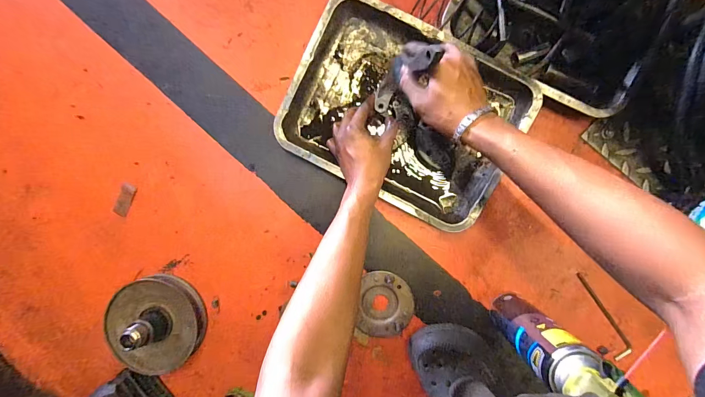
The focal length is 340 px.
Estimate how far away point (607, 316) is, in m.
0.55
